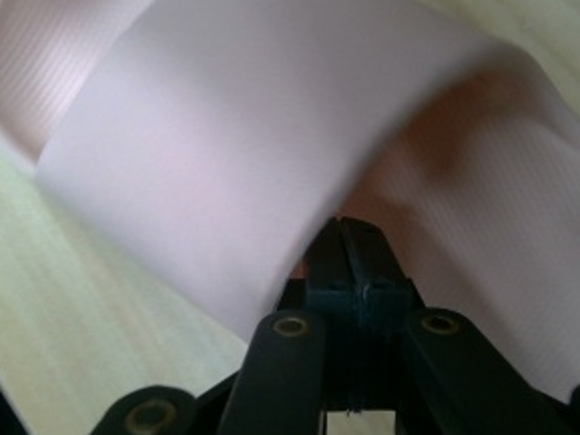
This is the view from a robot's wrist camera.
From the camera's point of view, is pixel (55, 345) more than 20 inches away?
[a] Yes [b] No
Answer: [b] No
Can you measure pixel (532, 299) to pixel (55, 345)?
[a] 3.8 inches [b] 6.8 inches [c] 12.3 inches
Answer: [b] 6.8 inches
Which is further off, pixel (300, 415) or pixel (386, 341)?
[a] pixel (386, 341) [b] pixel (300, 415)
Answer: [a] pixel (386, 341)
Find the distance between pixel (422, 173) and pixel (574, 45).
[a] 4.4 inches [b] 2.6 inches
Answer: [b] 2.6 inches
Looking at this photo, is pixel (103, 397) or pixel (422, 173) farther from where the picture was taken?
[a] pixel (422, 173) [b] pixel (103, 397)
Answer: [b] pixel (103, 397)
